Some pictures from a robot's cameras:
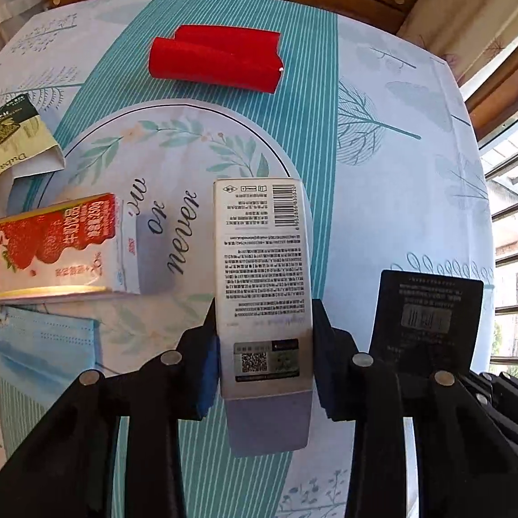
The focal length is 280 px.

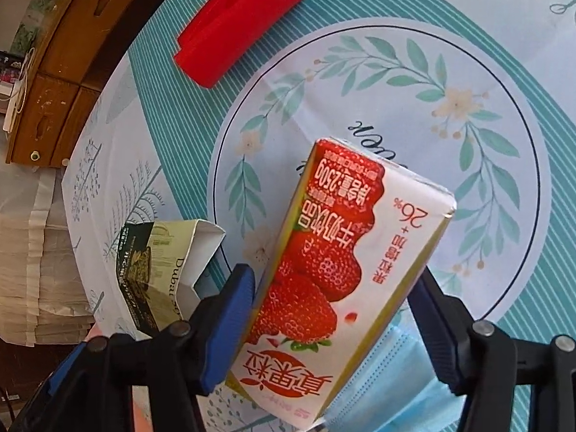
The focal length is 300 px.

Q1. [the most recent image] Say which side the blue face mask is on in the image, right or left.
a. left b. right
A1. b

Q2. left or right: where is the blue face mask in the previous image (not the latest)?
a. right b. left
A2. b

